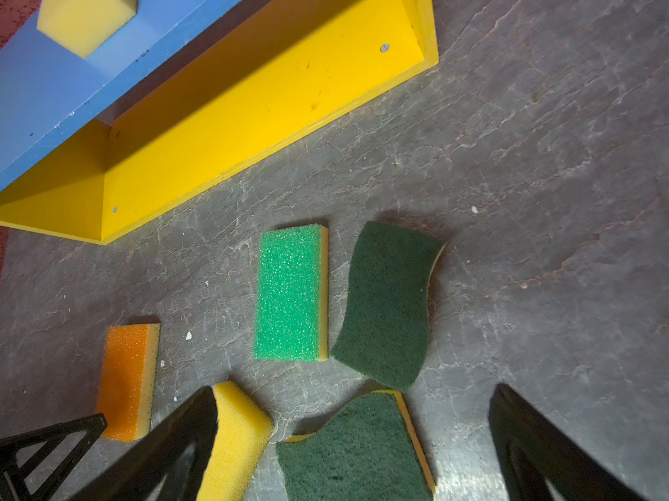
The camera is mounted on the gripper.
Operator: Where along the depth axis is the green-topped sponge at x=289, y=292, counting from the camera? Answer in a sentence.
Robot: The scene depth at the green-topped sponge at x=289, y=292 is 26.2 cm.
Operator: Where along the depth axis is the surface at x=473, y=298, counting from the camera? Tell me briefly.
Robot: The scene depth at the surface at x=473, y=298 is 21.2 cm.
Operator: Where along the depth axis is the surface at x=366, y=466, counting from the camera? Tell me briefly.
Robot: The scene depth at the surface at x=366, y=466 is 20.3 cm.
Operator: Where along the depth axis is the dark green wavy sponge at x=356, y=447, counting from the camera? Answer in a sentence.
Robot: The scene depth at the dark green wavy sponge at x=356, y=447 is 20.8 cm.
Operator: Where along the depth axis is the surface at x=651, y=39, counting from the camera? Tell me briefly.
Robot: The scene depth at the surface at x=651, y=39 is 18.9 cm.
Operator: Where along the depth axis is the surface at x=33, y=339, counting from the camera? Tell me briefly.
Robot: The scene depth at the surface at x=33, y=339 is 48.4 cm.
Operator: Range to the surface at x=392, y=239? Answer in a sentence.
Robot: Along the camera's viewing axis, the surface at x=392, y=239 is 22.4 cm out.
